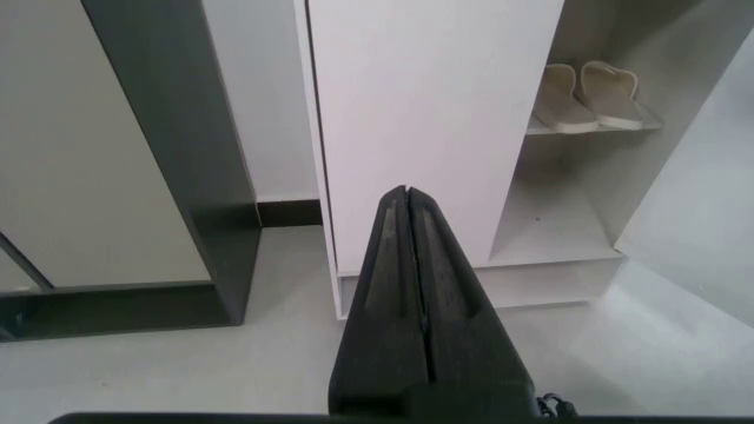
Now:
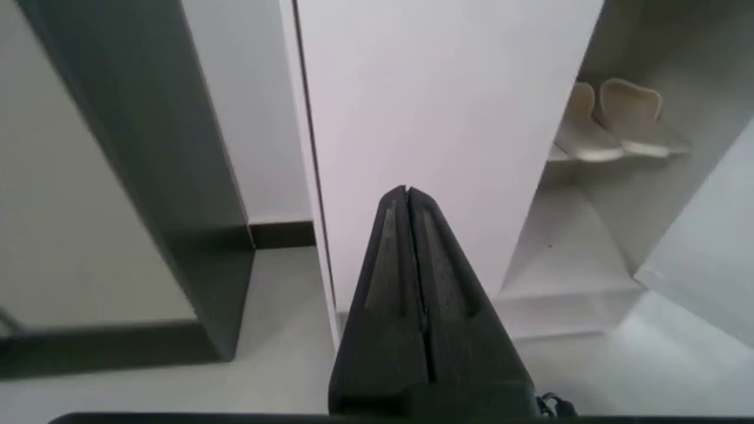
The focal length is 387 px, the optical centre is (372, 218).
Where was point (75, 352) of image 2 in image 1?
[99, 315]
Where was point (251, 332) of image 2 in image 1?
[259, 301]
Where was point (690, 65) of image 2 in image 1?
[661, 48]
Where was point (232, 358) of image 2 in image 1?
[242, 322]
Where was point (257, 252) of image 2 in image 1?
[263, 230]
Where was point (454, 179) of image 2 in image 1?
[443, 146]
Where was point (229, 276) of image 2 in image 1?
[239, 247]
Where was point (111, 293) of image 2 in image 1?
[135, 254]
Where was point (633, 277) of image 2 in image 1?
[613, 247]
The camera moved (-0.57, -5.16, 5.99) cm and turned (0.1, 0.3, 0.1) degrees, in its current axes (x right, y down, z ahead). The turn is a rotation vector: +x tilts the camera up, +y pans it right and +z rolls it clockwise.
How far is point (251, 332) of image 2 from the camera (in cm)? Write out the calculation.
Match in image 1: (259, 301)
Lens distortion: small
With the camera's turn undone = (259, 301) rotated by (-0.1, -0.3, -0.1) degrees = (257, 302)
Disparity in y = 302 - 332 = -30 px
Pixels from centre = 302 - 218 = 84 px
Depth = (focal length * move down - pixels from centre * move ahead) / disparity = (387 * (-5.16) - 84 * 5.99) / (-30) = (-1996.92 - 503.16) / (-30) = -2500.08 / (-30) = 83.3 cm
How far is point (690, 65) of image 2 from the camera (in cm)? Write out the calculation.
Match in image 1: (661, 48)
Lens distortion: too large to triangulate
Estimated depth: about 58.1 cm
